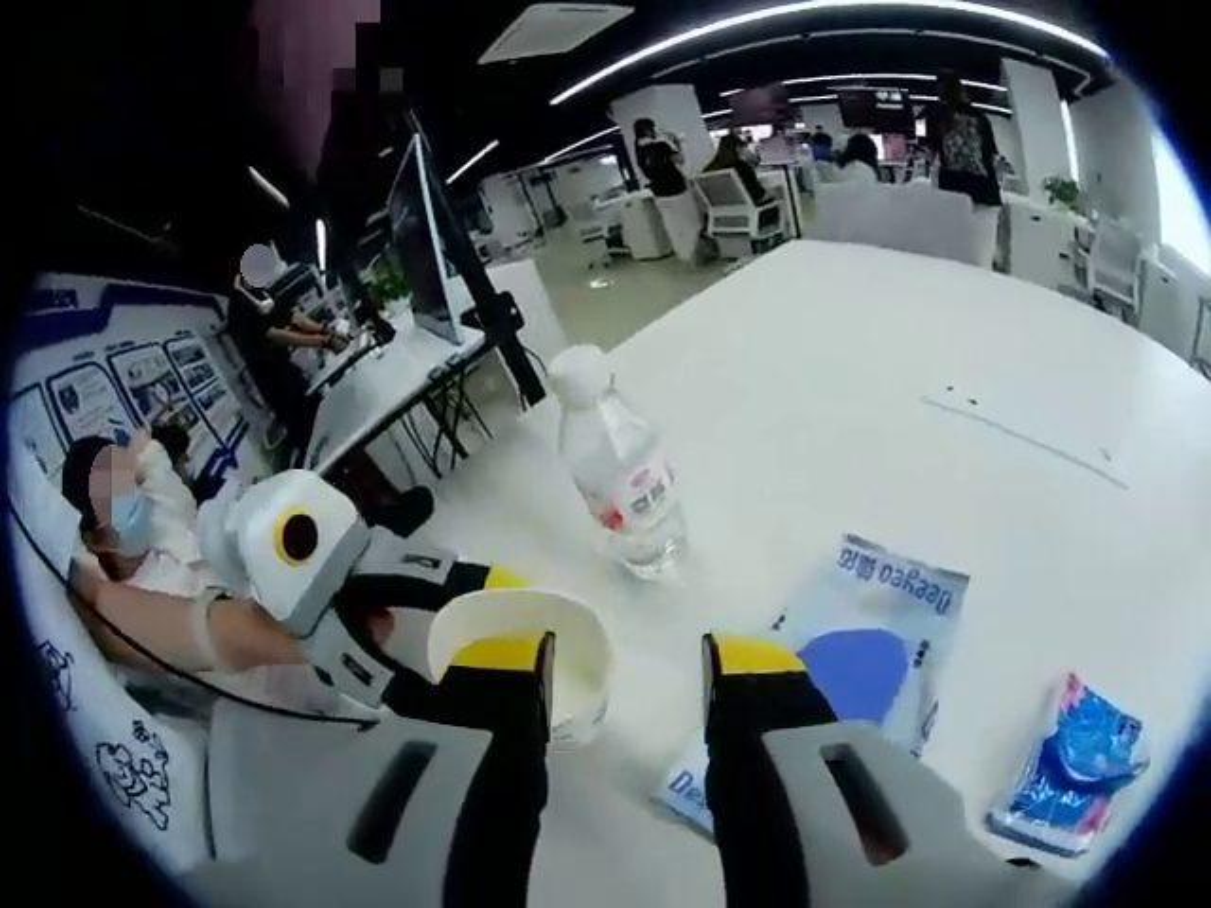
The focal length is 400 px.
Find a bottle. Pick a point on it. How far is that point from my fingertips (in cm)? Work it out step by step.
Where the fingertips would meet: at (657, 621), depth ≈ 12.8 cm
Bottle: at (612, 453), depth ≈ 21.4 cm
Ahead = object depth − fingertip depth = 21.4 − 12.8 = 8.6 cm
Right of the fingertips ≈ -1.8 cm
Down from the fingertips ≈ -5.9 cm
Straight-line distance = √(ahead² + right² + down²) = √(8.6² + (-1.8)² + (-5.9)²) = 10.6 cm
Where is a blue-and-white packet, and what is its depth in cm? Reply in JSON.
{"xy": [873, 619], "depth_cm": 20.1}
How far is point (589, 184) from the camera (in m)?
4.536
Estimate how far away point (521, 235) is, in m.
4.761
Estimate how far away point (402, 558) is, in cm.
18.1
